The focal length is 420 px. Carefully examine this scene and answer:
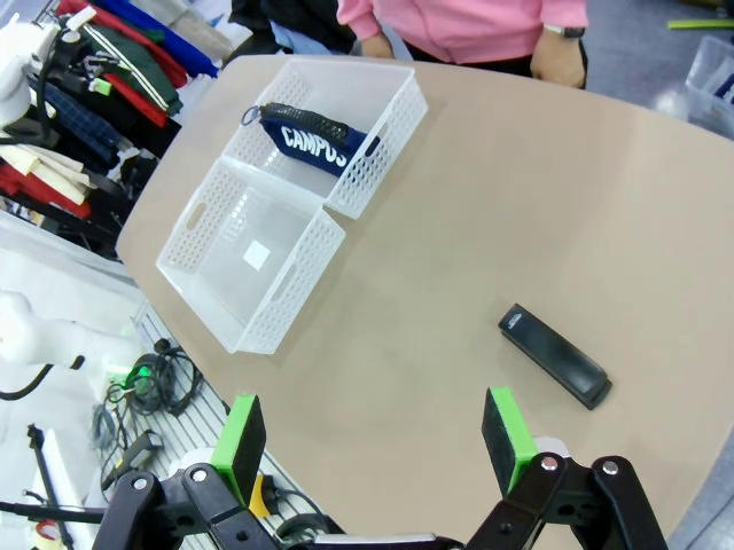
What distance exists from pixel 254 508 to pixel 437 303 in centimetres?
43.8

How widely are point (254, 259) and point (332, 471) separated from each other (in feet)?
1.108

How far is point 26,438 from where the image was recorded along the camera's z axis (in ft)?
3.703

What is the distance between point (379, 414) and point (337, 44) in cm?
220.8

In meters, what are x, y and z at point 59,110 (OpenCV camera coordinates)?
(-1.352, -0.755, 1.349)

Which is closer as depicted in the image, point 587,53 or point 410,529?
point 410,529

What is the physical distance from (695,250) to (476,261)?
0.784 feet

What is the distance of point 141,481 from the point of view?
86 mm

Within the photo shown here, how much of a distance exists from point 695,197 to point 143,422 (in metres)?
1.105

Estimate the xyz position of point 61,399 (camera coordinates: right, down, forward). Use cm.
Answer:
(-152.8, 58.1, 161.8)

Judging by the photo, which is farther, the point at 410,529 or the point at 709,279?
the point at 410,529

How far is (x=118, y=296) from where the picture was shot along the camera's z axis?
188.5cm

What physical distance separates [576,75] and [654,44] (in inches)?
54.03

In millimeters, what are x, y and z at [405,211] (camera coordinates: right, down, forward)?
(47, -89, 511)

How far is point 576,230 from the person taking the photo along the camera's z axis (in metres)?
0.393

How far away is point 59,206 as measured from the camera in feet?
5.474

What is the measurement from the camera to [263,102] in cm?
64.9

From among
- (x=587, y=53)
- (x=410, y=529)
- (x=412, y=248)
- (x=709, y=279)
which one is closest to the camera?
(x=709, y=279)

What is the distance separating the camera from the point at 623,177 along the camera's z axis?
380mm

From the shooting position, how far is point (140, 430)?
85.2 cm

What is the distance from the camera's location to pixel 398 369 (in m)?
0.447

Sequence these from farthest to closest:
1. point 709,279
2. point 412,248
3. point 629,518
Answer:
point 412,248
point 709,279
point 629,518

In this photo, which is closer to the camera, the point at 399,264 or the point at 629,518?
the point at 629,518
